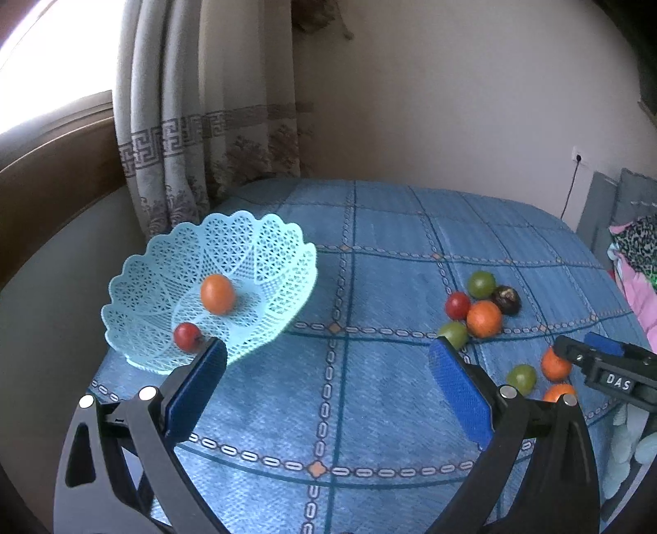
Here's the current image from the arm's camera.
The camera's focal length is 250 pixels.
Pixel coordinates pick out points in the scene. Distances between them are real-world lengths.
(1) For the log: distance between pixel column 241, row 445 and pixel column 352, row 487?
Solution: 83 mm
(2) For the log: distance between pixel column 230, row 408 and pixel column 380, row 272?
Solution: 215 mm
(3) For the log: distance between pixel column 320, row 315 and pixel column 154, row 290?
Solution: 188 mm
